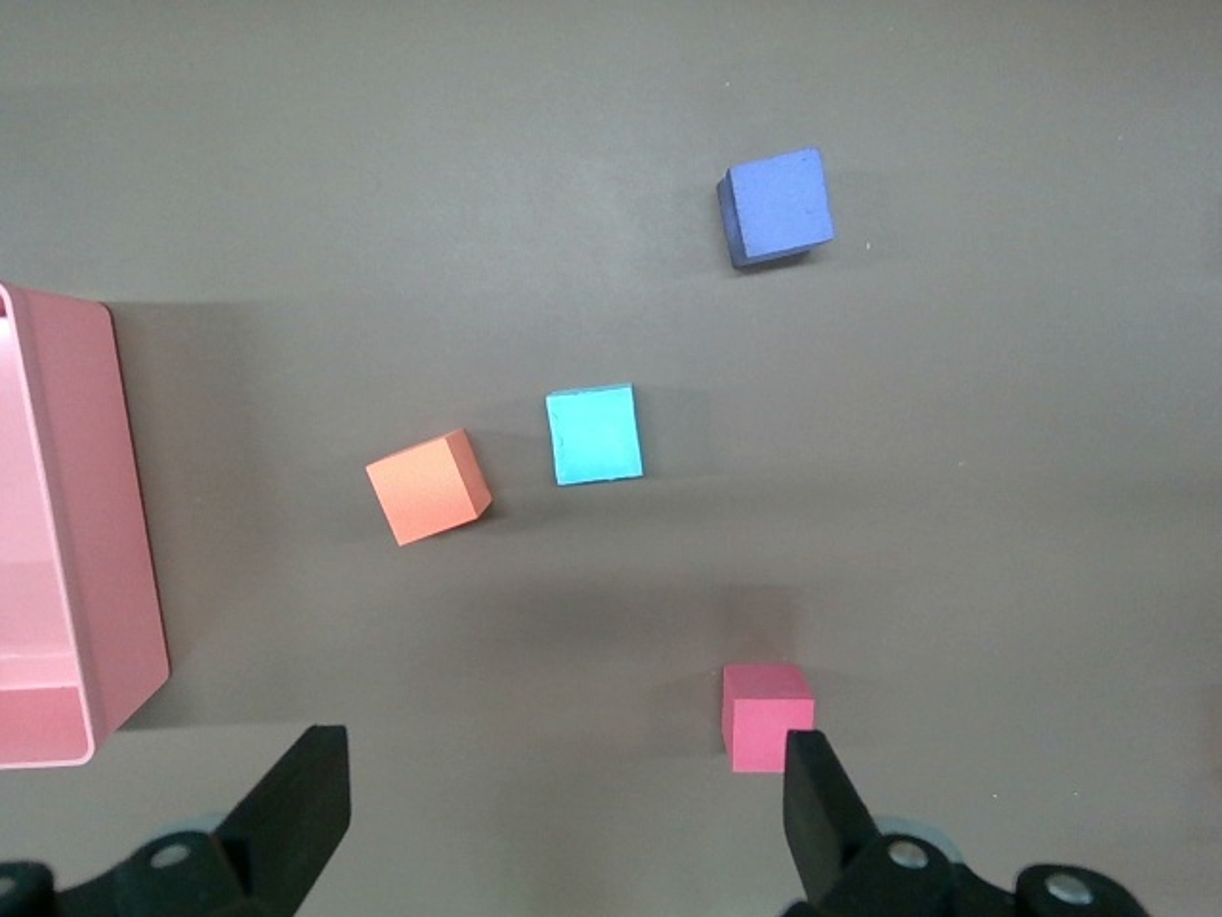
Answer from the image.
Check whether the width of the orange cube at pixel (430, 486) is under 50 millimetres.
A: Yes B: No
B
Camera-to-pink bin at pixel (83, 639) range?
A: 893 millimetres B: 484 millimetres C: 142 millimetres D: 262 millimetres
B
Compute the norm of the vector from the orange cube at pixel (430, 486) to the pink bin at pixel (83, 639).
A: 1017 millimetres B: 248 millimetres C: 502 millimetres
B
